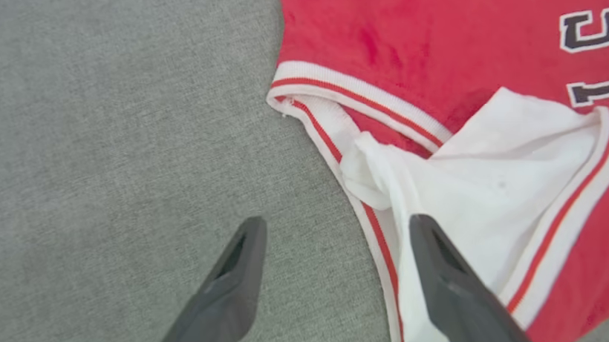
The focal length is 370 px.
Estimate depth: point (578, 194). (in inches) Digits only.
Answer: 6.1
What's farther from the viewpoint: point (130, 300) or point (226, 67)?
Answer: point (226, 67)
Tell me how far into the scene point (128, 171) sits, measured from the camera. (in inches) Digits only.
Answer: 7.4
